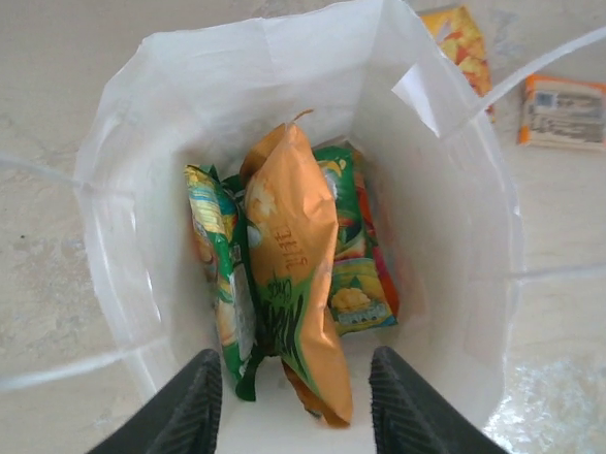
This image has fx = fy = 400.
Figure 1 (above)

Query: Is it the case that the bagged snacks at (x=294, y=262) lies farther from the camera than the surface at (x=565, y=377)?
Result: No
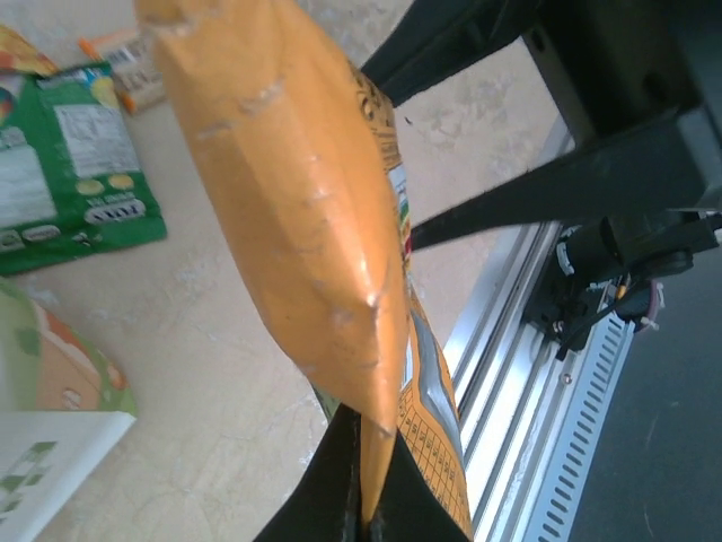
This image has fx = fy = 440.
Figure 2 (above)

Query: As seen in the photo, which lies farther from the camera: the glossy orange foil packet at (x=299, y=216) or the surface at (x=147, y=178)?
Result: The surface at (x=147, y=178) is further.
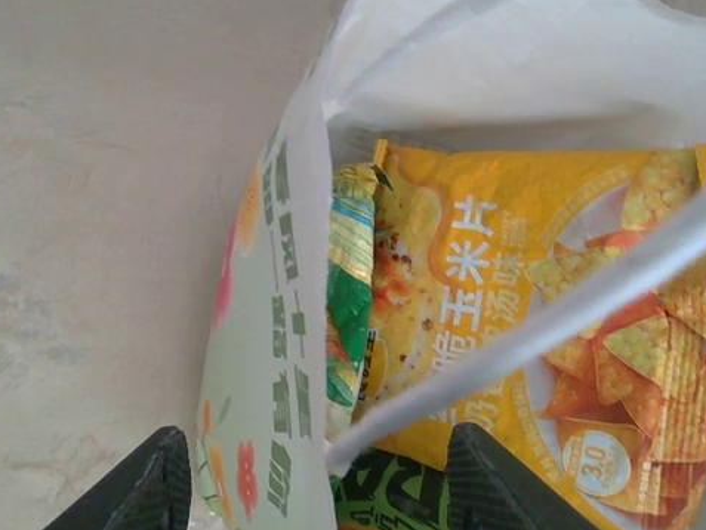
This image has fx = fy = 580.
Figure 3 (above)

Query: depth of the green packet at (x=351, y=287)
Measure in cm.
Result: Somewhere near 22.0 centimeters.
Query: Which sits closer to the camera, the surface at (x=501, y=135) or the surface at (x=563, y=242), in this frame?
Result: The nearer one is the surface at (x=563, y=242).
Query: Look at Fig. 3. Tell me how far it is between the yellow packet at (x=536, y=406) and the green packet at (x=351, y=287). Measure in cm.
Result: Best guess: 7.8 centimeters.
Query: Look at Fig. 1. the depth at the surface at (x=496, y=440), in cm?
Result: I'd say 41.3 centimeters.
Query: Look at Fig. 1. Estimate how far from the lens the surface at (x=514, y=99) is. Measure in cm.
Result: 45.3 centimeters.
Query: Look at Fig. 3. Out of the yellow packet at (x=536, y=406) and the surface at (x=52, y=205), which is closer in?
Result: The yellow packet at (x=536, y=406), I think.
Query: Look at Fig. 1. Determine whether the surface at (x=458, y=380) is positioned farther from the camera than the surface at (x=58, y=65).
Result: No
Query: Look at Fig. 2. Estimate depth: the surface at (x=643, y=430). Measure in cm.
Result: Depth: 43.8 centimeters.
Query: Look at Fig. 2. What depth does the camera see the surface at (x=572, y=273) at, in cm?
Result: Roughly 45.7 centimeters.
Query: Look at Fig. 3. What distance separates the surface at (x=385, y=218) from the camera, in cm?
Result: Roughly 24.9 centimeters.
